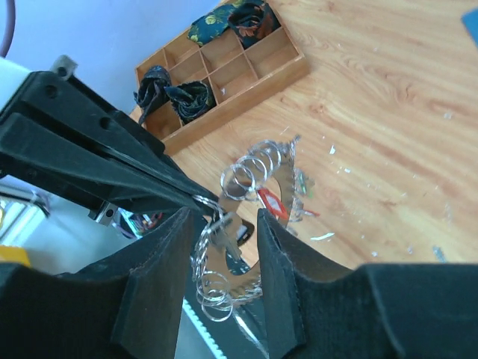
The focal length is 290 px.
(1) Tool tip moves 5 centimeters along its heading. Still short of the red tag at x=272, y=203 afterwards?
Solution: no
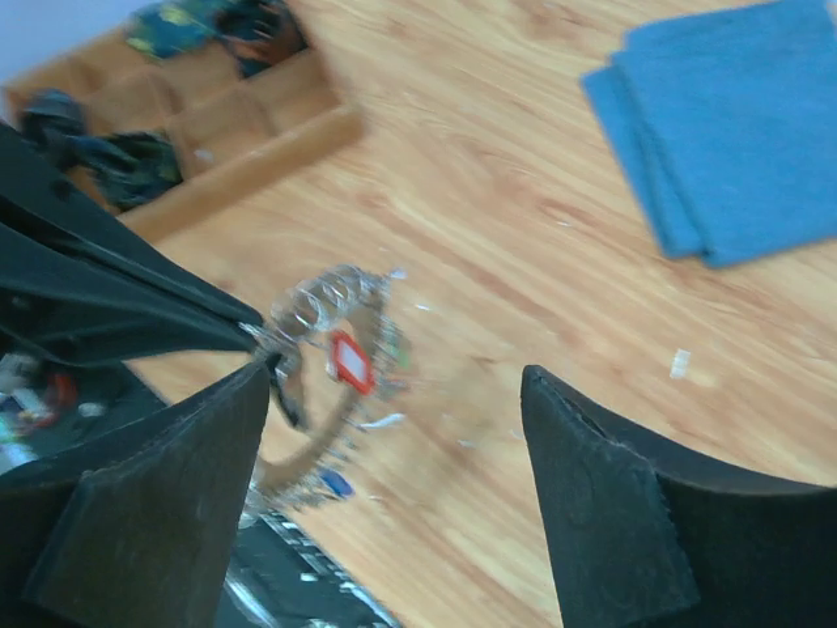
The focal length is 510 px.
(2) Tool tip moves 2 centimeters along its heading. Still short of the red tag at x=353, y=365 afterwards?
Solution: yes
